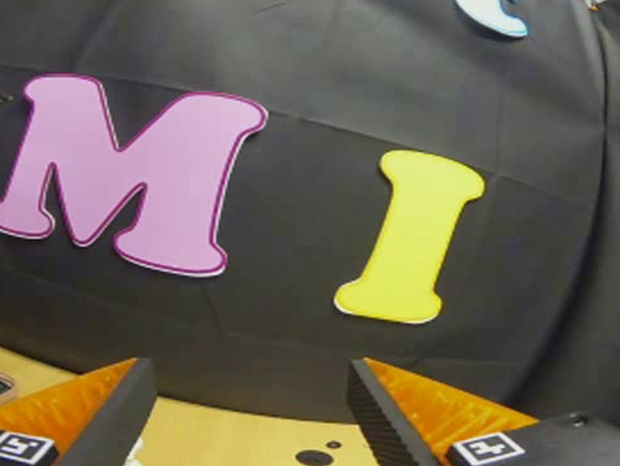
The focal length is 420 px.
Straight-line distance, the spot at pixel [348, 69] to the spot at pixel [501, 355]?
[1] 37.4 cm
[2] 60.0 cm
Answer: 2
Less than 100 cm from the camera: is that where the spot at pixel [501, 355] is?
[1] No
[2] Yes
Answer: 2
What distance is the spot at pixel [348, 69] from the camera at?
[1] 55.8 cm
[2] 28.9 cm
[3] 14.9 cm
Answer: 1
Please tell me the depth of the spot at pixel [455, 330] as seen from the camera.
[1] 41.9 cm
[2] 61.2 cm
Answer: 2
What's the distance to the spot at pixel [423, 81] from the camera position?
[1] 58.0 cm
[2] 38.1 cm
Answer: 1
